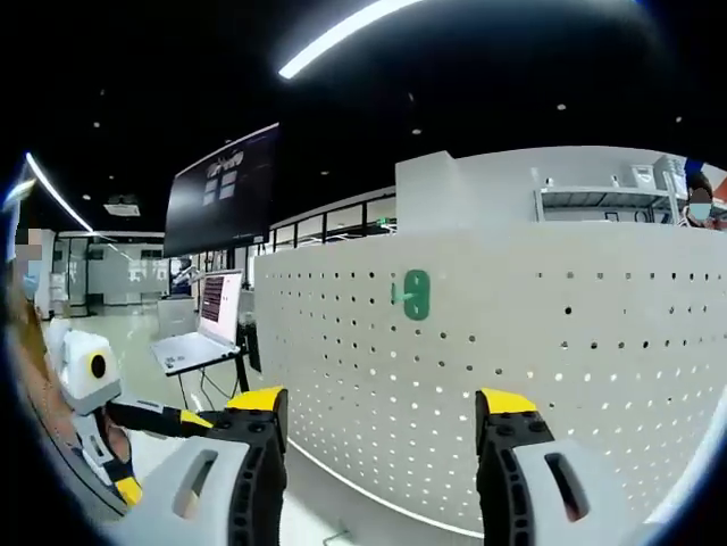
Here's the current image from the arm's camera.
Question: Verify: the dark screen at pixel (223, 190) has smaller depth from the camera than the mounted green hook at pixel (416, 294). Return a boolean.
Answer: false

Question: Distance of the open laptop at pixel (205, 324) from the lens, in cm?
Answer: The open laptop at pixel (205, 324) sits about 72.9 cm away.

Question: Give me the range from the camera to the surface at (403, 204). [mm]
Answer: The surface at (403, 204) sits about 2877 mm away.

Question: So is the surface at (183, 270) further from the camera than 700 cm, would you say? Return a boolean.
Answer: false

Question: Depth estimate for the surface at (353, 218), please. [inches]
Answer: The surface at (353, 218) sits about 163.8 in away.

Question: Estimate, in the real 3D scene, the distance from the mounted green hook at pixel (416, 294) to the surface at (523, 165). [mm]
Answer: Straight line: 2750 mm.

